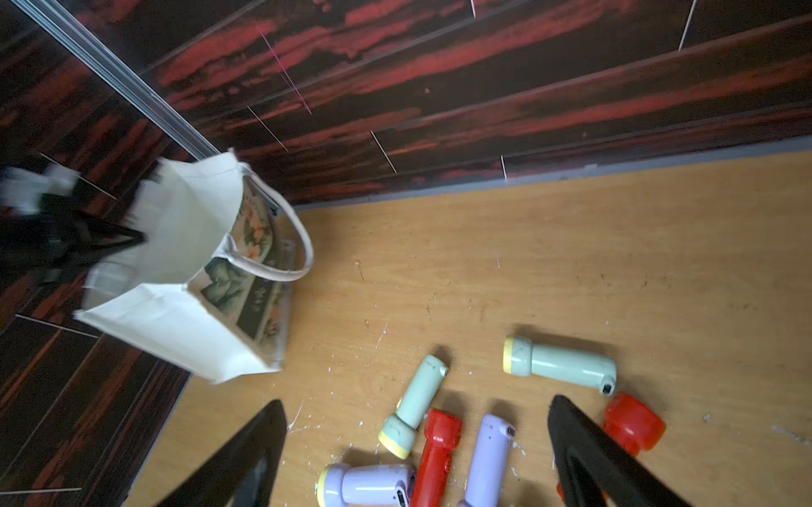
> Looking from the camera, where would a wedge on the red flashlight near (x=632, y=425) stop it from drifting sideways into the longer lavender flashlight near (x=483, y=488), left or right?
left
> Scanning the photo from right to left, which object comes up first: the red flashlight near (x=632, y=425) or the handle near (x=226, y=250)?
the red flashlight
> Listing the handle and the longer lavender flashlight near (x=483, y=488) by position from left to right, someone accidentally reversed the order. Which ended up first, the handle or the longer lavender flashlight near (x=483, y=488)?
the longer lavender flashlight
